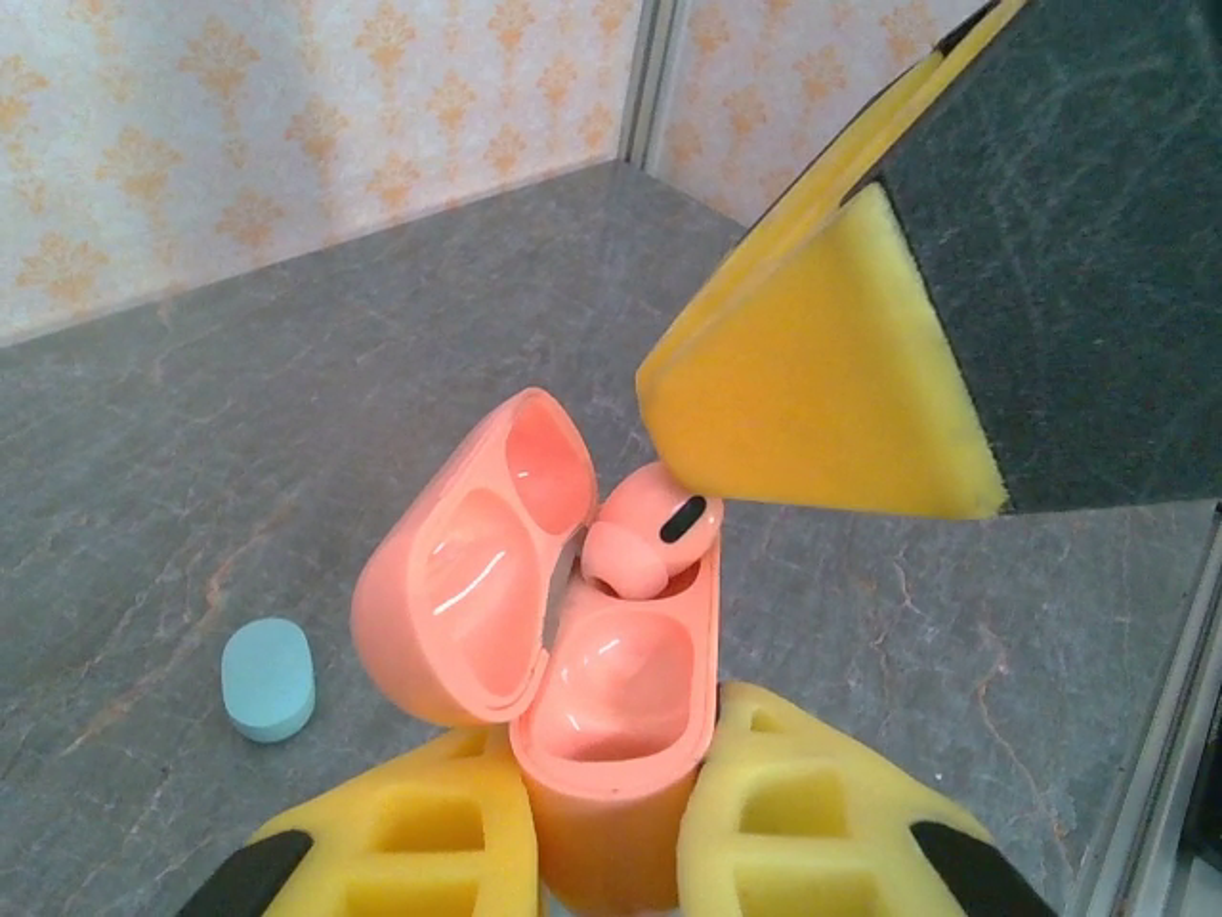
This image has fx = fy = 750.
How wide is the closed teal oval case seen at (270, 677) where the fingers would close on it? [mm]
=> 42 mm
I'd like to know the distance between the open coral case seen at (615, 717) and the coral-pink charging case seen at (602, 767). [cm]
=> 1.0 cm
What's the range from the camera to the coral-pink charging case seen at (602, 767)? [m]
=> 0.072 m
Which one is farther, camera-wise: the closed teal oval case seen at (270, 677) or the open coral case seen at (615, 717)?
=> The closed teal oval case
